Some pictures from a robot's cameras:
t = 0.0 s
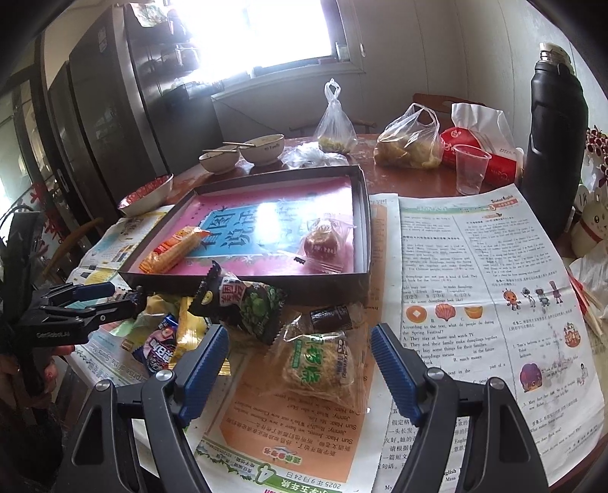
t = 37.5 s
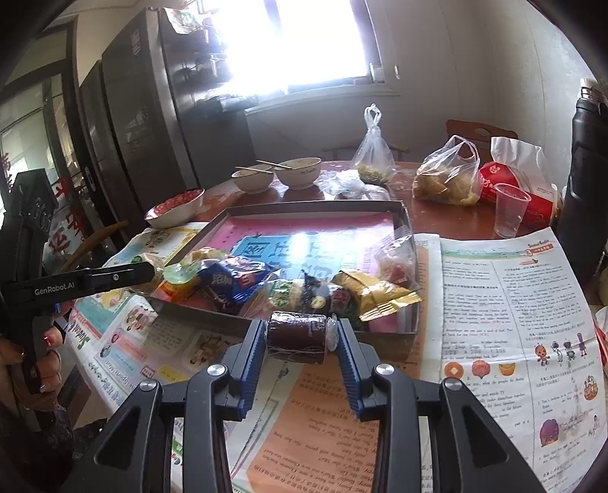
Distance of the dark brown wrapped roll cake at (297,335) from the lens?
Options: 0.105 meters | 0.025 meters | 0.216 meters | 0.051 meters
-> 0.105 meters
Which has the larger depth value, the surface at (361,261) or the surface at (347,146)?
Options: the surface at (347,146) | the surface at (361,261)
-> the surface at (347,146)
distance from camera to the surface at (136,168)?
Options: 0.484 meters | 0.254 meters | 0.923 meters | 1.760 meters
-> 0.923 meters
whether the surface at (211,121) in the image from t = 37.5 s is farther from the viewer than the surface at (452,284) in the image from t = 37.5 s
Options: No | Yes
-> Yes
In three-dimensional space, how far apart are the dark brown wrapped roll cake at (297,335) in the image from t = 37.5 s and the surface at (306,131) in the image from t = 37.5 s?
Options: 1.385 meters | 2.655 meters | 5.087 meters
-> 1.385 meters
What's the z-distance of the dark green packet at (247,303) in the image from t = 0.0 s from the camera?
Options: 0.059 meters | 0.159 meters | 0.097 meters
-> 0.159 meters
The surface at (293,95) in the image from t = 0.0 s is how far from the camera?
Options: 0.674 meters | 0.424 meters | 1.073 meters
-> 1.073 meters
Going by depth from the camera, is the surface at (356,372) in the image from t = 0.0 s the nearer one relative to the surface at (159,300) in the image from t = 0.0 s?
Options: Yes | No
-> Yes
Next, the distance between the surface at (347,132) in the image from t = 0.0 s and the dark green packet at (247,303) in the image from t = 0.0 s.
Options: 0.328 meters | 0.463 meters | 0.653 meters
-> 0.463 meters
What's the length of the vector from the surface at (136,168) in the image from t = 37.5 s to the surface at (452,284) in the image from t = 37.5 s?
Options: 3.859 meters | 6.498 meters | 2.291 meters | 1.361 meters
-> 1.361 meters
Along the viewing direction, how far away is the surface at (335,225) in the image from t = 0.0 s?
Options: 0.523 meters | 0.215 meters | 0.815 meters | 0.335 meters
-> 0.215 meters
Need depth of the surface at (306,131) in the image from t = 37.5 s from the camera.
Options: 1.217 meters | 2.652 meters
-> 1.217 meters
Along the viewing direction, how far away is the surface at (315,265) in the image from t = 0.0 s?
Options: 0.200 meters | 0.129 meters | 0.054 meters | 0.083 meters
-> 0.200 meters
